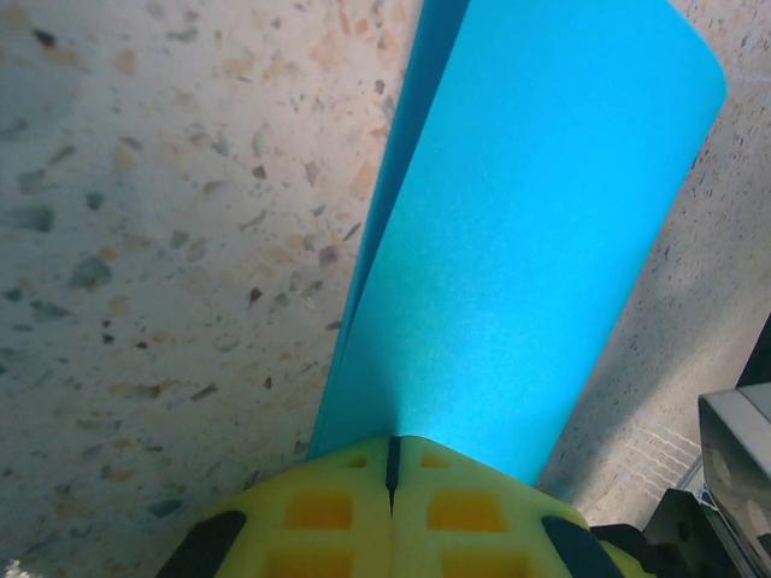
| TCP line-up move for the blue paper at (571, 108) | right by 1.3 in; up by 2.5 in |
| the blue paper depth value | 3.6 in |
